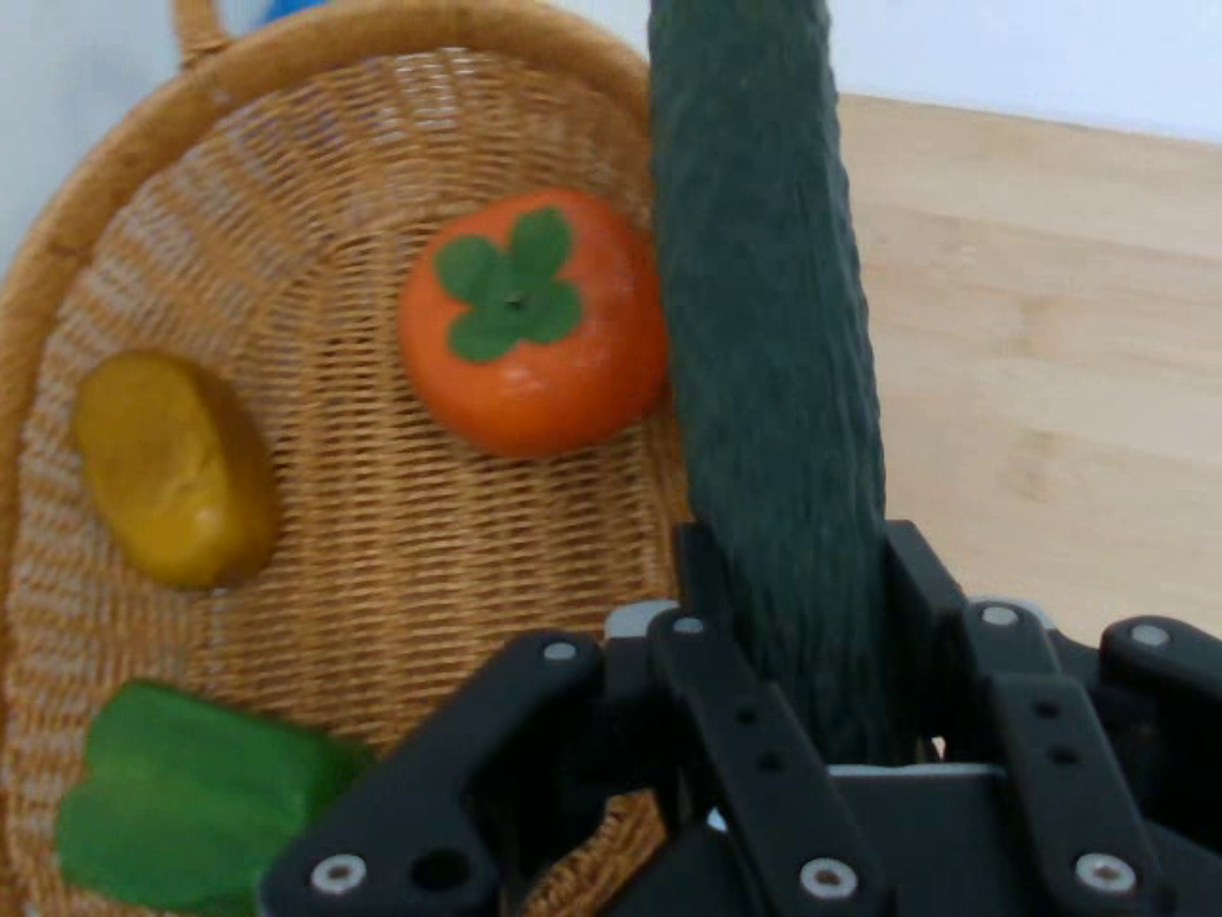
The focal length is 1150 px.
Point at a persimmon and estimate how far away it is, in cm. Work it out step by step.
Location: (531, 325)
Edges: (507, 199), (555, 454)
Apparent size = sqrt((555 - 507)^2 + (454 - 199)^2) = 259 px
True size ≈ 8.2 cm
Distance = focal length * true size / apparent size = 1150 * 8.2 / 259 = 36.4 cm
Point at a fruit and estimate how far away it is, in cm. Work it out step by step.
Location: (176, 463)
Edges: (126, 351), (225, 583)
Apparent size = sqrt((225 - 126)^2 + (583 - 351)^2) = 252 px
True size ≈ 8.6 cm
Distance = focal length * true size / apparent size = 1150 * 8.6 / 252 = 39.2 cm
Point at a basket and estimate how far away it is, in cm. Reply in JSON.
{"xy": [239, 230], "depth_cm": 44.8}
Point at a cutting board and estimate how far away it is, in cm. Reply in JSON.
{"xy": [1041, 258], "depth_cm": 39.9}
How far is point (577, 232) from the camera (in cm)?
35.5
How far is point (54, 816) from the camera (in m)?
0.368
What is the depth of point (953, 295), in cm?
40.1
